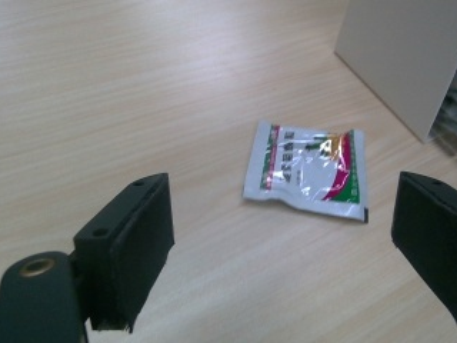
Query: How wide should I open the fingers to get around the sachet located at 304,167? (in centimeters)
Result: I'd put it at 7.9 cm.
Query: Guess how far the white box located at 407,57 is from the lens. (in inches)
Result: Close to 8.8 in.
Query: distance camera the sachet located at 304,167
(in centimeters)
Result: Approximately 21.0 cm.
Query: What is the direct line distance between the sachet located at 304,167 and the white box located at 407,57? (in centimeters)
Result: approx 11.2 cm
